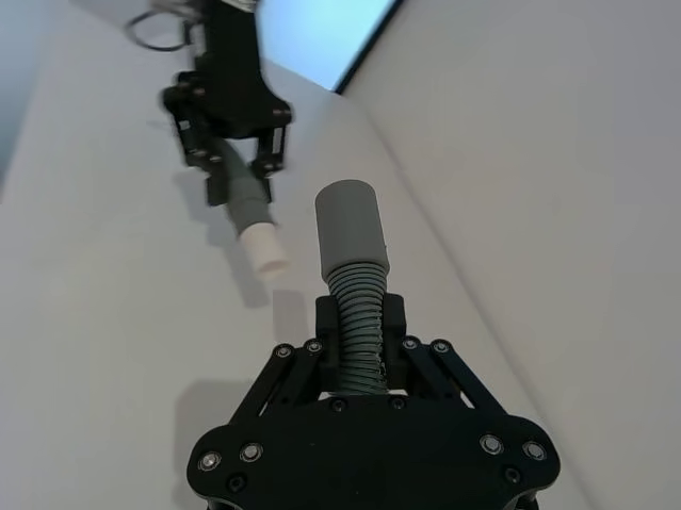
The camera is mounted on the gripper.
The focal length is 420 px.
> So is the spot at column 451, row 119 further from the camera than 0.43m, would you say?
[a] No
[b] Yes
[b]
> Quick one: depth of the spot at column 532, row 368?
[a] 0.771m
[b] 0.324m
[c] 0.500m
[c]
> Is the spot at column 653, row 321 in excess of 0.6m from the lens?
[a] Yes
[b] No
[b]
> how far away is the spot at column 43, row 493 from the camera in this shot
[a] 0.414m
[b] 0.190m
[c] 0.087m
[b]
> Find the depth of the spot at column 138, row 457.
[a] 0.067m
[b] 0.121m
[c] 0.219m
[c]
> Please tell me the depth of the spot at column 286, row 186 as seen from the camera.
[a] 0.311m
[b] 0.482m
[b]
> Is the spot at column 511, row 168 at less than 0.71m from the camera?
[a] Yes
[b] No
[a]
